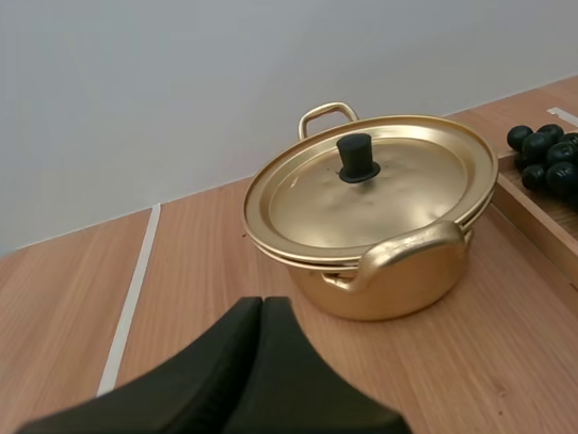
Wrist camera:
Guess how far the spot at x=122, y=260 is from the lens.
A) 430 mm B) 287 mm
A
Guess how far the spot at x=108, y=31 is from the lens.
A) 169 mm B) 259 mm C) 398 mm
C
Guess how far the spot at x=460, y=3 is from the lens.
A) 167 mm B) 263 mm C) 416 mm D) 658 mm
C
